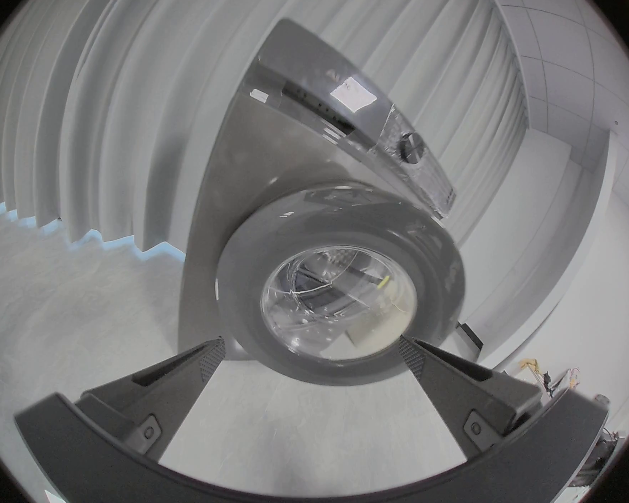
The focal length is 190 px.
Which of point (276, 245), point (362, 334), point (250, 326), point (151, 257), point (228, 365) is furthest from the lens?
point (362, 334)

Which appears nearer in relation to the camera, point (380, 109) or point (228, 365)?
point (380, 109)

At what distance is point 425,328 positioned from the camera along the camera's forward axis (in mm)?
317

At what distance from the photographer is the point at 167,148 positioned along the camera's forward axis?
1.670 feet

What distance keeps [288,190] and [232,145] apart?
106 mm

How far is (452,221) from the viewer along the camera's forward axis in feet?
5.207

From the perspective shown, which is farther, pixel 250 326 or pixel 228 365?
pixel 228 365

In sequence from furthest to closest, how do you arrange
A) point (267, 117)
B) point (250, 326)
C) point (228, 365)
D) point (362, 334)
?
1. point (362, 334)
2. point (228, 365)
3. point (250, 326)
4. point (267, 117)

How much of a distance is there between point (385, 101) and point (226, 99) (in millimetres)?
584

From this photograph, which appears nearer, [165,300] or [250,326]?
[250,326]

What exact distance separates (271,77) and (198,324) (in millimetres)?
507

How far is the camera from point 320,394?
62.6cm

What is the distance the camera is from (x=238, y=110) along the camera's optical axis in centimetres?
18.5

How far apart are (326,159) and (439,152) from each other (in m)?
1.228

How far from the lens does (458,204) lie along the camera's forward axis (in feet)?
4.764

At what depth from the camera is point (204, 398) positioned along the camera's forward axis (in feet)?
1.375

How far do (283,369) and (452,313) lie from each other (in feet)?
1.253

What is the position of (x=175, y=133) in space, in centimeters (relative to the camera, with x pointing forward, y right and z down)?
(49.8, -50.7, -43.1)

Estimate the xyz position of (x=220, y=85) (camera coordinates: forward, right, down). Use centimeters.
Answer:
(46.8, -32.8, -59.1)

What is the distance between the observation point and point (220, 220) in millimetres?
268

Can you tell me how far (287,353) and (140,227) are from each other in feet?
2.621

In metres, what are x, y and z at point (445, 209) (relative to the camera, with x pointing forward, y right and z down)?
(0.457, 0.375, -0.117)

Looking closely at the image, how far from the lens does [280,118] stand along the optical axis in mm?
208
